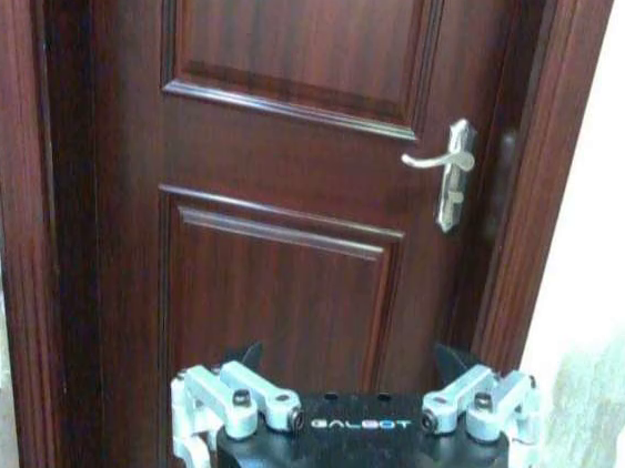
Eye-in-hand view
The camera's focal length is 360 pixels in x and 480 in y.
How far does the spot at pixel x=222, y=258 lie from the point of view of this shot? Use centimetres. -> Roughly 69.2cm.
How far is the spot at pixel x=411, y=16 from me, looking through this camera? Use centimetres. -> Roughly 57.2cm.
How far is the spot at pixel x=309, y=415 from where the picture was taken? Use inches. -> Roughly 5.9in.
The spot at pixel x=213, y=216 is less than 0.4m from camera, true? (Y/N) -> N.
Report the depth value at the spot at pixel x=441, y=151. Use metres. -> Roughly 0.620m.
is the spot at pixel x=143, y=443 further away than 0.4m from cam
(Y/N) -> Y.
